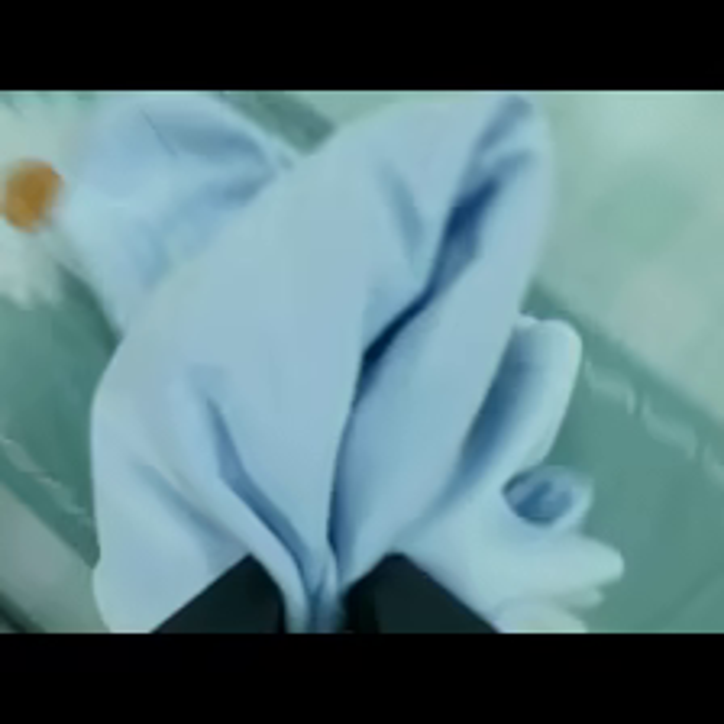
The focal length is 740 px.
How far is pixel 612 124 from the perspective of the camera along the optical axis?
0.352 meters

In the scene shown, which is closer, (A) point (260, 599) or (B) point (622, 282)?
(A) point (260, 599)

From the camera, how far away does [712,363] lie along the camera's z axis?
1.143 feet

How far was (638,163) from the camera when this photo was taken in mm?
351

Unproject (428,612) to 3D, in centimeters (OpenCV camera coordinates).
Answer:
(2.1, 4.0, 13.9)

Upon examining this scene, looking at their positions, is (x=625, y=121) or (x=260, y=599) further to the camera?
(x=625, y=121)

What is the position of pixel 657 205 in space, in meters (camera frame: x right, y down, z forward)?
(0.162, -0.093, 0.350)

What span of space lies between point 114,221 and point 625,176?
0.811ft

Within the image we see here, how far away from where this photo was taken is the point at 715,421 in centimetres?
34.9

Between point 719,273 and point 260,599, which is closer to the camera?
point 260,599

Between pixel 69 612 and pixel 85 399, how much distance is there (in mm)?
125

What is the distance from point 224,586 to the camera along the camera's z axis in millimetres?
150

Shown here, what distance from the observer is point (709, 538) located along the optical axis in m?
0.353

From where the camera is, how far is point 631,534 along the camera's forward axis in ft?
1.174

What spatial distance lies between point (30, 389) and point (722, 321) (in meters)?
0.351

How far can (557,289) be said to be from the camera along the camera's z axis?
0.359 meters

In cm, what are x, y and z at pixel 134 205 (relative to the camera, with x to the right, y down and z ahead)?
(-8.9, -9.7, 36.6)

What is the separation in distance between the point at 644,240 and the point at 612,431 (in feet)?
0.301

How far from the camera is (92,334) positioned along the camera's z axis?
0.391 m

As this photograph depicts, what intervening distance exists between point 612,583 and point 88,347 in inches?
11.37

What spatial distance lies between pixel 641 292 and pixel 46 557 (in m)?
0.346
